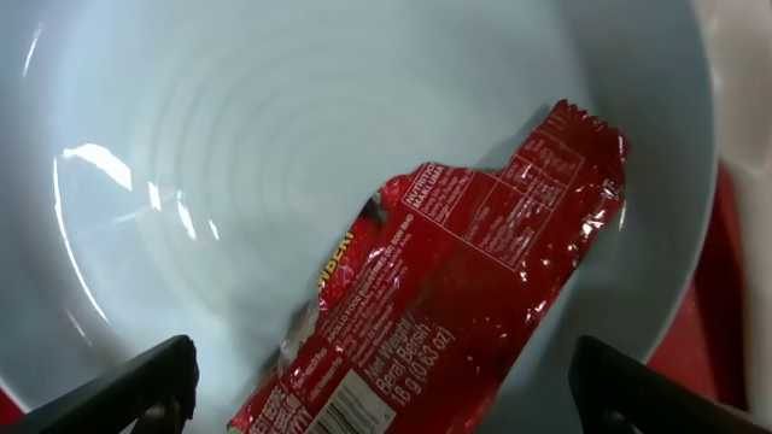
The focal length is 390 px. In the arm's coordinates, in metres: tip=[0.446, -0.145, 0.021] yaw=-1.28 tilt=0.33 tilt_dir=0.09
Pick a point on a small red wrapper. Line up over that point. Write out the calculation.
Small red wrapper: pixel (469, 289)
Going straight down, the gripper lands at: (382, 349)
Error right in the image ≈ 0.022 m
Error up in the image ≈ 0.015 m
Image right, in the arm's axes = (cos(yaw), sin(yaw)) = (cos(-1.28), sin(-1.28)) = (0.287, -0.958)
Image up, in the arm's axes = (-sin(yaw), cos(yaw)) = (0.958, 0.287)
Move = error right × image right + error up × image up = 0.022 × (0.287, -0.958) + 0.015 × (0.958, 0.287) = (0.021, -0.017) m
Goal = tip + move = (0.446, -0.145) + (0.021, -0.017) = (0.467, -0.162) m
Length of the move = √(0.021² + (-0.017)²) = 0.027 m
Already lined up (within 0.02 m)? 0.027 ≥ 0.02, so no
